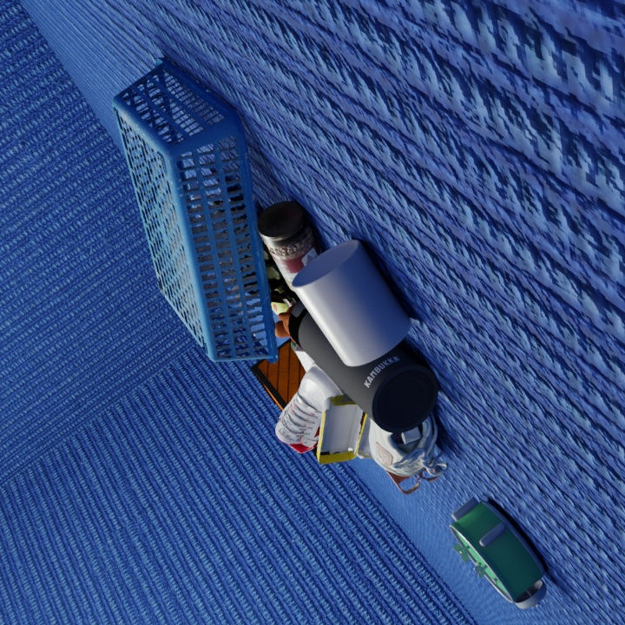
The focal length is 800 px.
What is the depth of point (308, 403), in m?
1.138
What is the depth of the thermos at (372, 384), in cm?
95.5
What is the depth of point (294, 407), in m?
1.393
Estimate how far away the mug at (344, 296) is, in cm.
79.0
